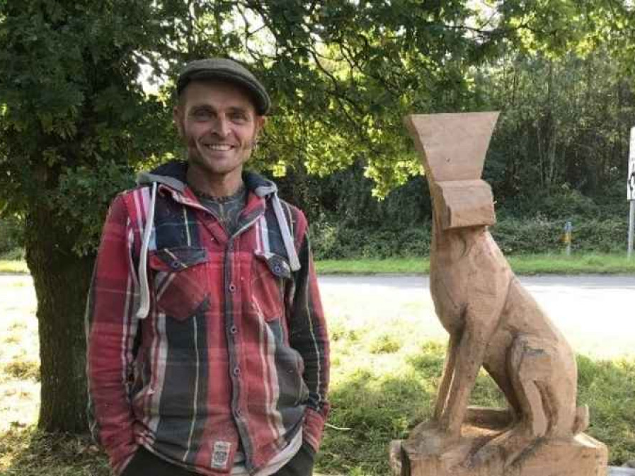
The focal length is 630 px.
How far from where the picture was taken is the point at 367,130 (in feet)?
15.7

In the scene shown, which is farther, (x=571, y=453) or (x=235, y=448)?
(x=571, y=453)

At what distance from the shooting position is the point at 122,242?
1.52 meters

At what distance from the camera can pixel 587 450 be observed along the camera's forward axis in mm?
2542

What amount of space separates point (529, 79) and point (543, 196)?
3786 millimetres

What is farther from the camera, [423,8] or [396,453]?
[423,8]

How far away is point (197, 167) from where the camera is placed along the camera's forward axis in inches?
64.2

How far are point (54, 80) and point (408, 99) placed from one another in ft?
7.23

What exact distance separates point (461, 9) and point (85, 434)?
391cm

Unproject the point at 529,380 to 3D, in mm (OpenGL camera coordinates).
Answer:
(845, -568, -2512)

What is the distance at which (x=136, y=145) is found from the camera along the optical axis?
11.3ft

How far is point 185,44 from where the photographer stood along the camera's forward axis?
3818 mm

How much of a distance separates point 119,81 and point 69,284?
1.61 metres

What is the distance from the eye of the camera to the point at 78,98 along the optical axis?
2.80m

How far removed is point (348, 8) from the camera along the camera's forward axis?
3.57 metres

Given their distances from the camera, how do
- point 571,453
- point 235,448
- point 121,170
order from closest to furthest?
point 235,448 < point 571,453 < point 121,170

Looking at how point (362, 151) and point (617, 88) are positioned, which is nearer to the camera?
point (362, 151)

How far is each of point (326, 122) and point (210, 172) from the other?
312 cm

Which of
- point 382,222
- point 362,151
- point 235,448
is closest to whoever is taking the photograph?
point 235,448

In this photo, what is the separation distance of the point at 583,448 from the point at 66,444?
140 inches

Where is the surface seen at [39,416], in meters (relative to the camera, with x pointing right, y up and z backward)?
(-2.14, -1.37, -4.82)

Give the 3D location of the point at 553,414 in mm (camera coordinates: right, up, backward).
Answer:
(963, -721, -2563)

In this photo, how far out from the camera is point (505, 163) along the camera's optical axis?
20.9 metres
